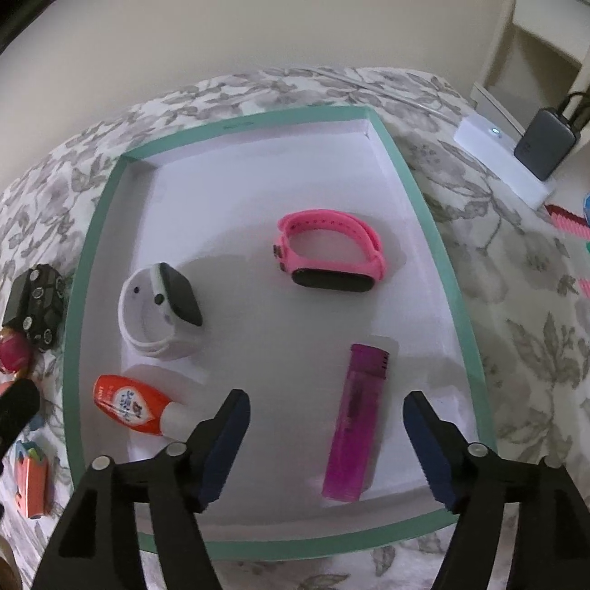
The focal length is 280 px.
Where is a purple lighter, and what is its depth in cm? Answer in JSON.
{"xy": [358, 422], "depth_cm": 12.7}
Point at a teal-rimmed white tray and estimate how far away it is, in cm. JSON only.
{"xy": [437, 254], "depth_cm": 14.6}
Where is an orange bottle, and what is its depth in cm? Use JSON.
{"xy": [131, 404], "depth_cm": 11.4}
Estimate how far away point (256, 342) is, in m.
0.147
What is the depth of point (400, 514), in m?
0.117
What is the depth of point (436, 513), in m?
0.105
